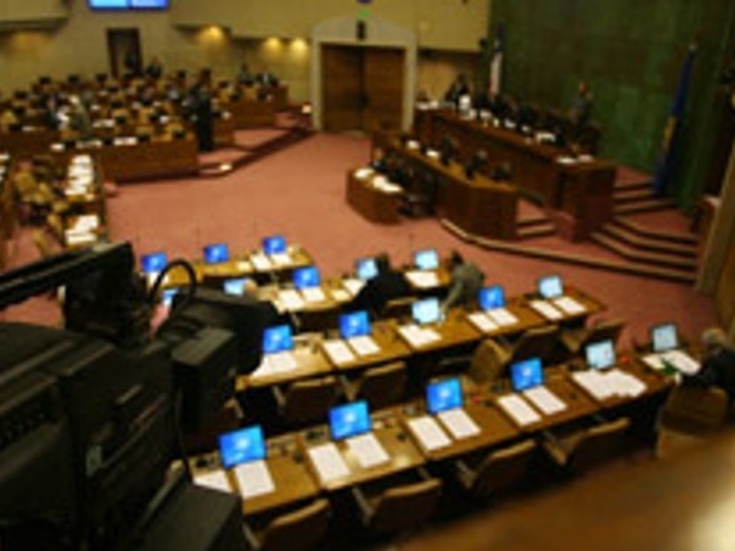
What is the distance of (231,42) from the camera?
23239mm

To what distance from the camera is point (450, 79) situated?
1980 centimetres

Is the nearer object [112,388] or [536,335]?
[112,388]

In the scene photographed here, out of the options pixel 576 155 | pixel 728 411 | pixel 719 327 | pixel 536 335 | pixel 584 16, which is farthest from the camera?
pixel 584 16

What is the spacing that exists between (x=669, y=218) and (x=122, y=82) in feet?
55.7

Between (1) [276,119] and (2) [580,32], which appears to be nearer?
(2) [580,32]

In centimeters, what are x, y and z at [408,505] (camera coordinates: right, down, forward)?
(30, 168, 478)

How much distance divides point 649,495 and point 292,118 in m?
21.4

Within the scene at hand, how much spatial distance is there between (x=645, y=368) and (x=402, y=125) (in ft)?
44.0

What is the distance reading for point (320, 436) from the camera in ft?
17.6

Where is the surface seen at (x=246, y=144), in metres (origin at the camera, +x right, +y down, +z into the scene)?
(-3.37, -3.64, 17.91)

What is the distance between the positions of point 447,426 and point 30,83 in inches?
771

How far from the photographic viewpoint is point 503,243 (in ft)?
38.1

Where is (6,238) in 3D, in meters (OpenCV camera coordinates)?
(-6.22, -0.63, 10.90)

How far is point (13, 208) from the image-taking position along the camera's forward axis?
1174 cm

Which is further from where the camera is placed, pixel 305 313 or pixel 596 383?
pixel 305 313

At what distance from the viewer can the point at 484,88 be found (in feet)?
56.9

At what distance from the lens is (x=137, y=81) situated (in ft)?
67.4

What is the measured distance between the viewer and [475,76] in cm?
1899

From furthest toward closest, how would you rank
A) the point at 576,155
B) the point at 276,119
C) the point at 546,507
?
the point at 276,119 > the point at 576,155 > the point at 546,507

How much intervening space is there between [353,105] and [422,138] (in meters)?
3.49

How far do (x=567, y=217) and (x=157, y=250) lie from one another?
7260mm

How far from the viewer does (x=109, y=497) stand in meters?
1.17
